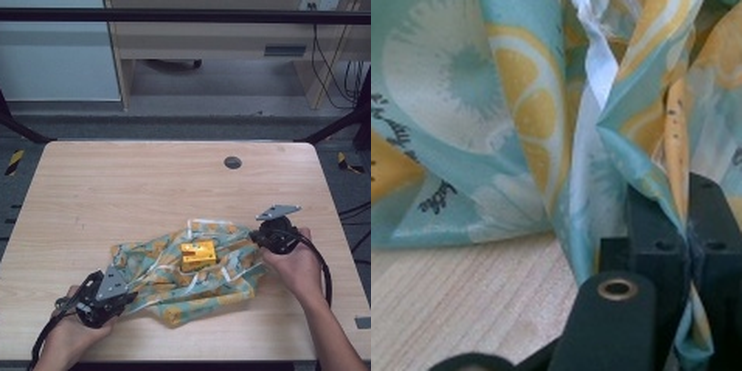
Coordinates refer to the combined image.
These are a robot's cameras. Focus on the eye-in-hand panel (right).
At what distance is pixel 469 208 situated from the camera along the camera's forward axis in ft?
0.415

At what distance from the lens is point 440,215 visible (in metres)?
0.130

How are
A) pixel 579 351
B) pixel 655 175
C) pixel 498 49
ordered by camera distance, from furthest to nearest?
pixel 498 49 > pixel 655 175 > pixel 579 351

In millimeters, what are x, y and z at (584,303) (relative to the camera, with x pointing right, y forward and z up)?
(4, 69, -17)

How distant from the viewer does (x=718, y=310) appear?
0.078m

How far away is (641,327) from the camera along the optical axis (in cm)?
6.3

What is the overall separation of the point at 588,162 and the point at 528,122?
1.8cm

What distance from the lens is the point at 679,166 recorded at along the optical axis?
0.091 m

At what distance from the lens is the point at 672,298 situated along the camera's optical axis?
0.080 meters

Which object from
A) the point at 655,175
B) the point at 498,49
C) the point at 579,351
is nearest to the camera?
the point at 579,351

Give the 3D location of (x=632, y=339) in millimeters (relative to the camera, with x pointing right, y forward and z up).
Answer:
(10, 61, -20)

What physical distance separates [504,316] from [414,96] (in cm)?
6.4

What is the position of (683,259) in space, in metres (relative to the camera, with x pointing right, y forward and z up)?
(0.022, 0.079, -0.013)

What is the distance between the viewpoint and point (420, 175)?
0.125m

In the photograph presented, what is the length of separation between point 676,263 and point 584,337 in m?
0.024

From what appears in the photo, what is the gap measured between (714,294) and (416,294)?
0.089m

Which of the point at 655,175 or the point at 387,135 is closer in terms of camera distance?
the point at 655,175

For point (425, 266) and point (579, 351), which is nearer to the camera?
point (579, 351)

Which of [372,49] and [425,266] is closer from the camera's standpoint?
[372,49]

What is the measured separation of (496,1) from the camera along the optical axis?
119mm

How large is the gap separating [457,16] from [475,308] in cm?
7.7

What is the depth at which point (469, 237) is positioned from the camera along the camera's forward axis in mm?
132
